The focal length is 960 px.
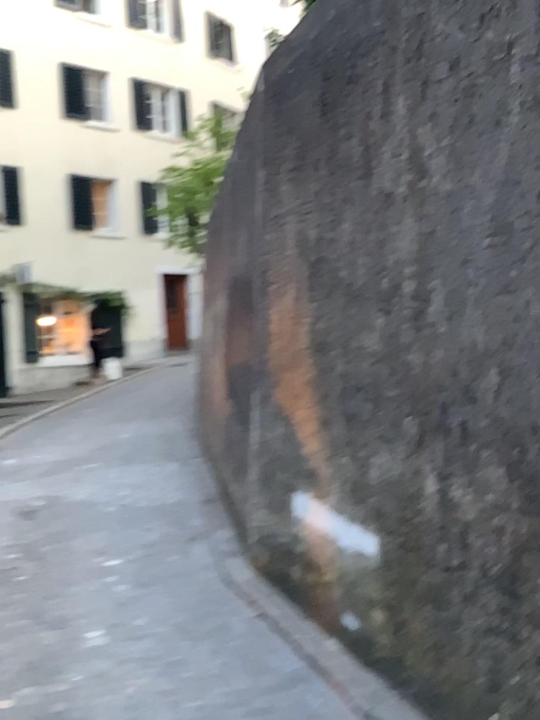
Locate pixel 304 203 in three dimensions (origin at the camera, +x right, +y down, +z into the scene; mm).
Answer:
(159, -723, 4418)

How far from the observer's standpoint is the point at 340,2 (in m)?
4.16

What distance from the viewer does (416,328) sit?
133 inches

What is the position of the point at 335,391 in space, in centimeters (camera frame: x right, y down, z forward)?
(28, 13, 409)

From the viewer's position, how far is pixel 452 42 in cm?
318

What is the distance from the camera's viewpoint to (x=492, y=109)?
9.62 ft

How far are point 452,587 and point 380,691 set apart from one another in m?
0.66

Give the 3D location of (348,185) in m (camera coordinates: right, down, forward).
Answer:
(0.33, -0.72, 3.95)

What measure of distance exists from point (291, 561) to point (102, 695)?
1179mm

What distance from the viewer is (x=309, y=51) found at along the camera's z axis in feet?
14.9

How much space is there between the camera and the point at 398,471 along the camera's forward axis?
3.48 meters

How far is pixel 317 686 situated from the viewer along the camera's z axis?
370cm

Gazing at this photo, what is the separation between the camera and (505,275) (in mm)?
2856

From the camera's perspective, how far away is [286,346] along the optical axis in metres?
4.64
